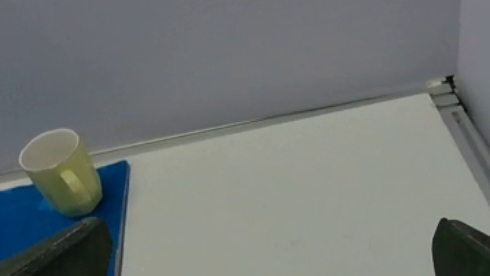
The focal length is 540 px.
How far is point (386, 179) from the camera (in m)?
0.718
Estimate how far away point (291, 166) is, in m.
0.769
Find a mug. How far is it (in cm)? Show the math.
Location: (62, 173)
Opposite edges: (37, 134), (93, 210)
Size in pixels = √((93 − 37)² + (210 − 134)²) = 94 px
Physical size ≈ 12.8 cm
Distance = focal length × physical size / size in pixels = 540 × 12.8 / 94 = 73.5 cm
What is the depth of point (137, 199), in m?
0.777
